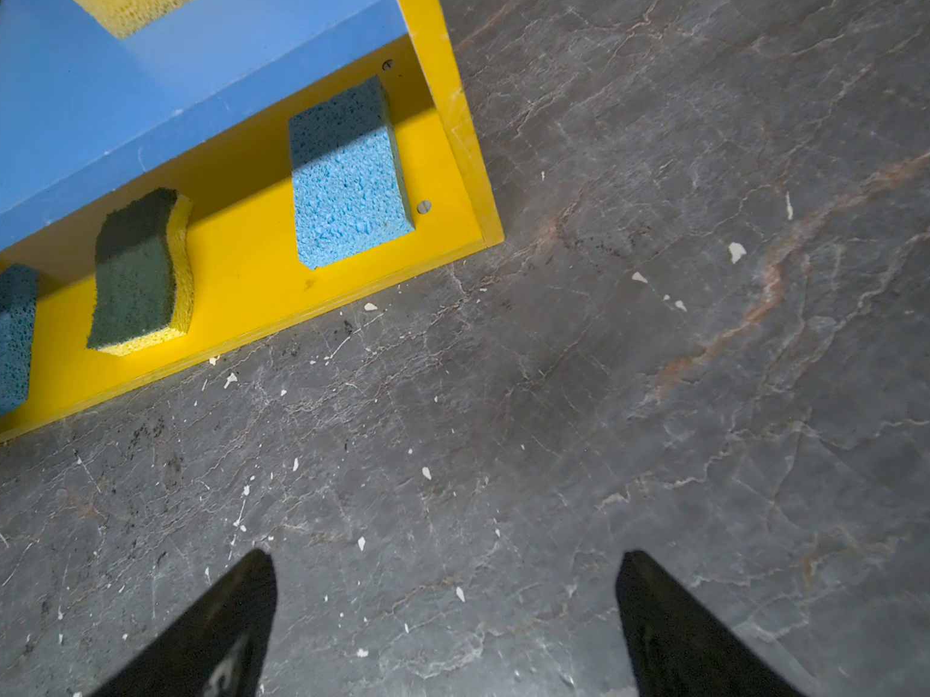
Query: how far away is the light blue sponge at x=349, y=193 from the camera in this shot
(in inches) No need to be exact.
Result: Depth: 10 in.
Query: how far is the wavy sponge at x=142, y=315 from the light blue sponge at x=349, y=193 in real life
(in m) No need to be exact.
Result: About 0.16 m.
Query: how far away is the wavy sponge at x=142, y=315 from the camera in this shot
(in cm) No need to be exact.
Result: Maybe 27 cm.
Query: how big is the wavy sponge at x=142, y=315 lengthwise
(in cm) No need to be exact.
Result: About 11 cm, I think.
